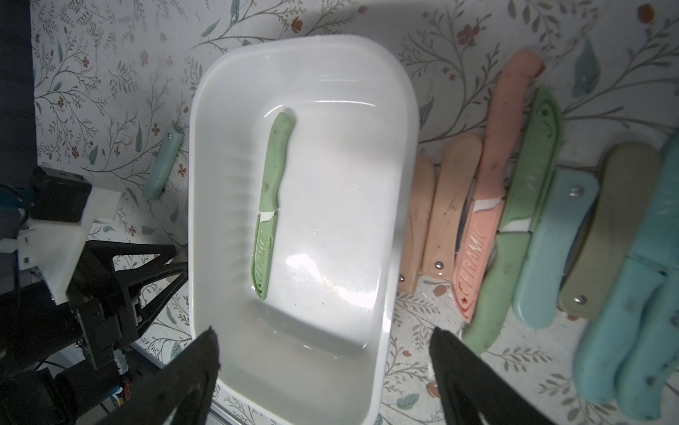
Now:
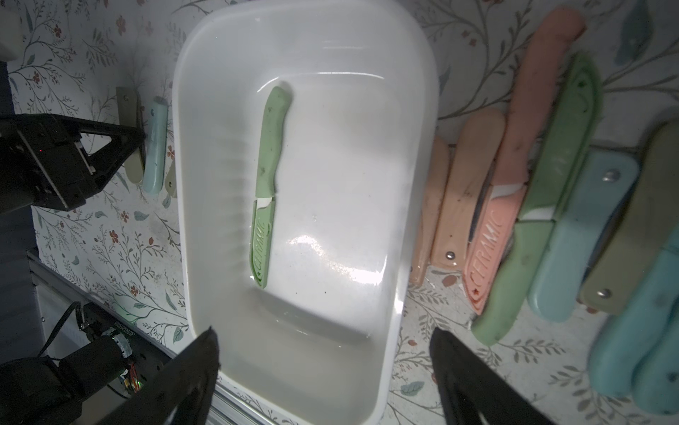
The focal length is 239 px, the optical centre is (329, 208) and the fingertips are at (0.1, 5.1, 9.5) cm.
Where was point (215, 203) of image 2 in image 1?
[221, 216]
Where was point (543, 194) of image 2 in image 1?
[519, 208]
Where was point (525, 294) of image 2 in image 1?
[509, 301]
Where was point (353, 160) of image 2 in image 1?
[349, 178]
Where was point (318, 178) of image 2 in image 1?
[317, 194]
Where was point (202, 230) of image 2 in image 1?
[209, 240]
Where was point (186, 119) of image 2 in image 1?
[201, 140]
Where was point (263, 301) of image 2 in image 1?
[262, 312]
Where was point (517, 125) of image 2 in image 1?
[493, 147]
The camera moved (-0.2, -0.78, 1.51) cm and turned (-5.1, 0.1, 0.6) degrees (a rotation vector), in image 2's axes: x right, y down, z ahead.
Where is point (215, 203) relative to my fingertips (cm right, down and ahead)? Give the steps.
Match in image 1: (221, 216)
Lens distortion: small
Corrected for the turn = (221, 216) rotated by (5.1, -0.1, -0.6) degrees = (220, 196)
Parallax in y = 196 − 203 = -7 px, too small to triangulate
Estimated depth ≈ 20.1 cm
Right of the camera = (x − centre x) × depth / focal length = (215 − 329) × 20.1 / 239 = -9.6 cm
Down from the camera = (y − centre y) × depth / focal length = (203 − 208) × 20.1 / 239 = -0.4 cm
Offset = (right, down, depth) − fingertips = (-9.6, -0.4, 20.1) − (0.1, 5.1, 9.5) = (-9.7, -5.5, 10.6) cm
Between the fingers? no
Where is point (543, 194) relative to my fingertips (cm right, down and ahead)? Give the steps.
Match in image 1: (519, 208)
Lens distortion: small
Corrected for the turn = (519, 208) rotated by (5.1, -0.1, -0.6) degrees = (519, 185)
Parallax in x = 519 − 543 = -24 px
Pixels from centre = 519 − 329 = 190 px
Depth = (focal length × move right − pixels from centre × move ahead) / parallax = (239 × (-0.2) − 190 × 1.51) / (-24) = (-47.8 − 286.9) / (-24) = -334.7 / (-24) = 13.9 cm
Right of the camera ≈ 12.6 cm
Down from the camera ≈ -0.7 cm
Offset = (right, down, depth) − fingertips = (12.6, -0.7, 13.9) − (0.1, 5.1, 9.5) = (12.5, -5.8, 4.4) cm
Between the fingers? no
